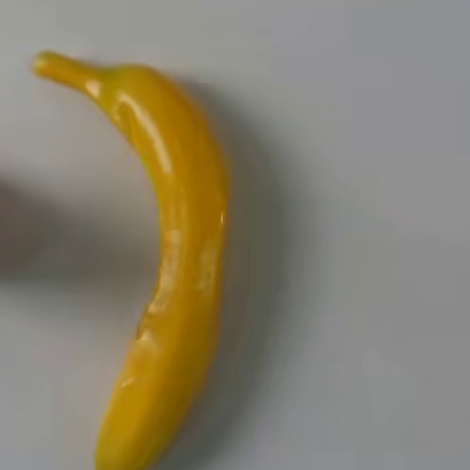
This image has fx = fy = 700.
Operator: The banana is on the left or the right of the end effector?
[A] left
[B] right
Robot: A
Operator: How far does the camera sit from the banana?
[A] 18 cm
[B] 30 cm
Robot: B
